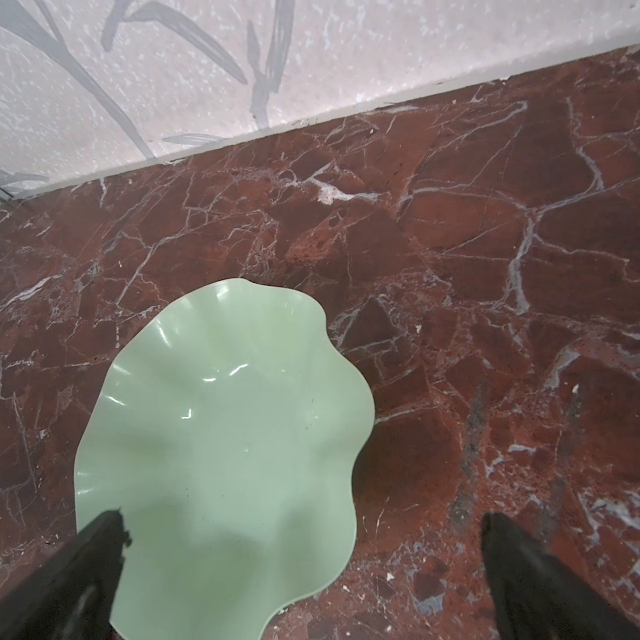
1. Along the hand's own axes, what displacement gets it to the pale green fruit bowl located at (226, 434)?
Left: 2.2 in, then down: 5.0 in, then forward: 6.7 in
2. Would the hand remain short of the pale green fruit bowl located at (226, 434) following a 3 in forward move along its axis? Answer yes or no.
Yes
